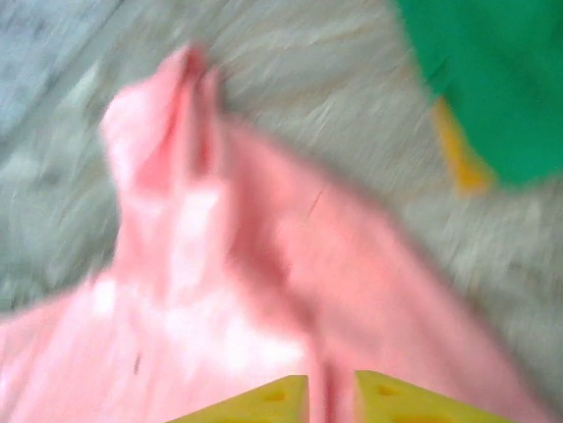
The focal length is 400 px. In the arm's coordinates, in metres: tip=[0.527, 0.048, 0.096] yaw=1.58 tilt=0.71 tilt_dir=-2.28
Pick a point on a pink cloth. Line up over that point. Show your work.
Pink cloth: pixel (204, 302)
Going straight down, the gripper lands at: (435, 328)
Gap right in the image ≈ -0.113 m
Gap up in the image ≈ 0.005 m
Image right, in the arm's axes = (cos(yaw), sin(yaw)) = (cos(1.58), sin(1.58)) = (-0.009, 1.000)
Image up, in the arm's axes = (-sin(yaw), cos(yaw)) = (-1.000, -0.009)
Move = gap right · image right + gap up · image up = -0.113 · (-0.009, 1.000) + 0.005 · (-1.000, -0.009) = (-0.004, -0.113) m
Goal = tip + move = (0.527, 0.048) + (-0.004, -0.113) = (0.523, -0.065) m
Distance to move = √((-0.004)² + (-0.113)²) = 0.113 m
Already lined up (within 0.02 m)? 0.113 ≥ 0.02, so no
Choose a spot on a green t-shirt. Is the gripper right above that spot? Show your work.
Green t-shirt: pixel (529, 77)
Going straight down, the gripper lands at: (435, 328)
Gap right in the image ≈ 0.040 m
Gap up in the image ≈ 0.075 m
Image right, in the arm's axes = (cos(yaw), sin(yaw)) = (cos(1.58), sin(1.58)) = (-0.009, 1.000)
Image up, in the arm's axes = (-sin(yaw), cos(yaw)) = (-1.000, -0.009)
Move = gap right · image right + gap up · image up = 0.040 · (-0.009, 1.000) + 0.075 · (-1.000, -0.009) = (-0.075, 0.039) m
Goal = tip + move = (0.527, 0.048) + (-0.075, 0.039) = (0.452, 0.087) m
Distance to move = √((-0.075)² + 0.039²) = 0.085 m
Lined up (within 0.02 m)? 0.085 ≥ 0.02, so no
